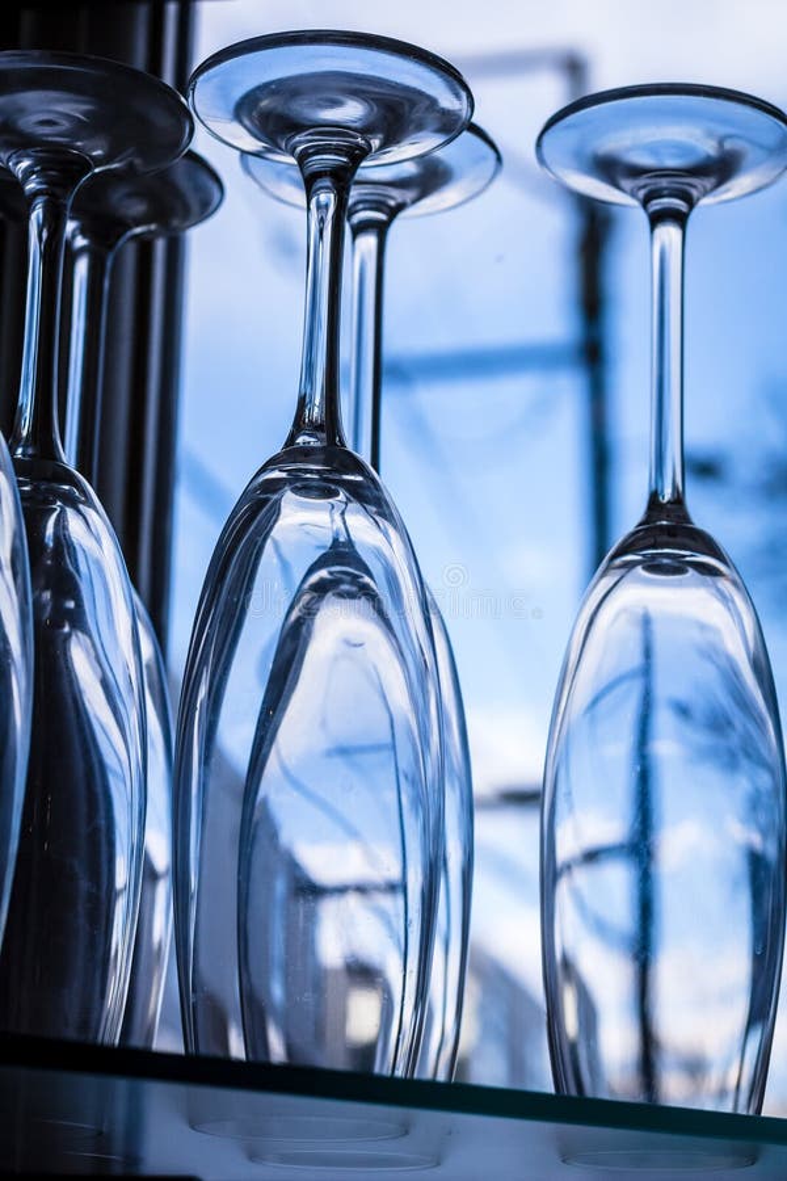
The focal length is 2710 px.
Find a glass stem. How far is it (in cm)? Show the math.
Position in the image: (666, 356)
Endpoints: (661, 513), (666, 201)
Apparent size = √((666 − 661)² + (513 − 201)²) = 312 px
True size ≈ 7.7 cm
Distance = focal length × true size ÷ apparent size = 2710 × 7.7 ÷ 312 = 66.9 cm
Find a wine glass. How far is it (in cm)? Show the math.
Position in the image: (310, 638)
Endpoints: (302, 1055), (333, 40)
Apparent size = √((333 − 302)² + (1055 − 40)²) = 1015 px
True size ≈ 21.5 cm
Distance = focal length × true size ÷ apparent size = 2710 × 21.5 ÷ 1015 = 57.4 cm
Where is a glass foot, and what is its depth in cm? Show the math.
Position in the image: (331, 95)
Endpoints: (192, 89), (470, 100)
Apparent size = √((470 − 192)² + (100 − 89)²) = 278 px
True size ≈ 6.2 cm
Distance = focal length × true size ÷ apparent size = 2710 × 6.2 ÷ 278 = 60.4 cm
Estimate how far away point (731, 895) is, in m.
0.608
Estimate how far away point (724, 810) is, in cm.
61.4
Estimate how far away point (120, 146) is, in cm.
60.8
